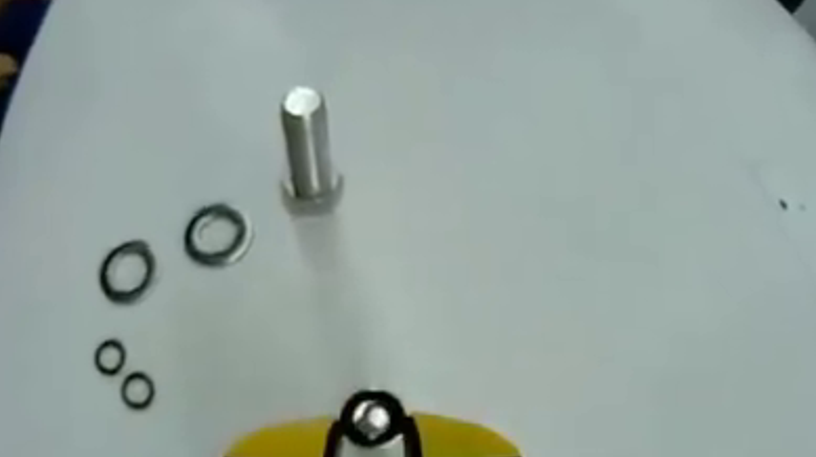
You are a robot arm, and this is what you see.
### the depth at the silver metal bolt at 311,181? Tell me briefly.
About 21.7 centimetres from the camera.

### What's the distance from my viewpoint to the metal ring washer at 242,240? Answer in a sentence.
The metal ring washer at 242,240 sits about 22.4 centimetres away.

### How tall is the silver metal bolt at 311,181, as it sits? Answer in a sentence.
It's 6.8 centimetres tall.

